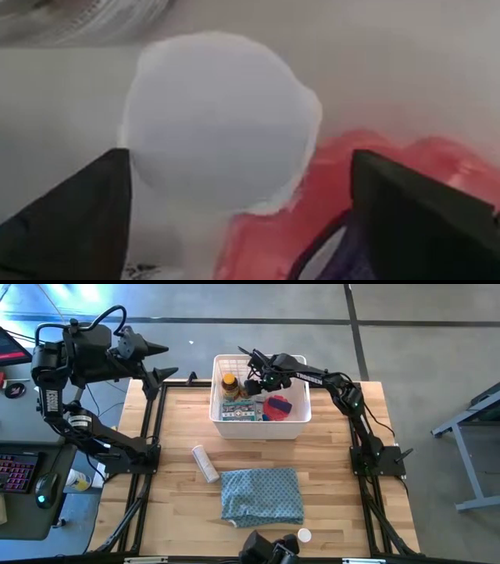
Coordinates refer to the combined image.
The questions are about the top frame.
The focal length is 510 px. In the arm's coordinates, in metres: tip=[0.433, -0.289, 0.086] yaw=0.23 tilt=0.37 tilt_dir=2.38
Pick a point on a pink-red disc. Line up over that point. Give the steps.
Pink-red disc: at (491, 187)
Going straight down, the gripper lands at: (275, 121)
Error right in the picture ~ 0.069 m
Error up in the picture ~ -0.017 m
Picture right, in the arm's axes = (cos(yaw), sin(yaw)) = (cos(0.23), sin(0.23)) = (0.974, 0.228)
Picture up, in the arm's axes = (-sin(yaw), cos(yaw)) = (-0.228, 0.974)
Move = error right * picture right + error up * picture up = 0.069 * (0.974, 0.228) + (-0.017) * (-0.228, 0.974) = (0.071, -0.001) m
New position = tip + move = (0.433, -0.289) + (0.071, -0.001) = (0.504, -0.290) m
Length of the move = sqrt(0.071**2 + (-0.001)**2) = 0.071 m
Lined up before the move (within 0.02 m)? 0.071 >= 0.02, so no
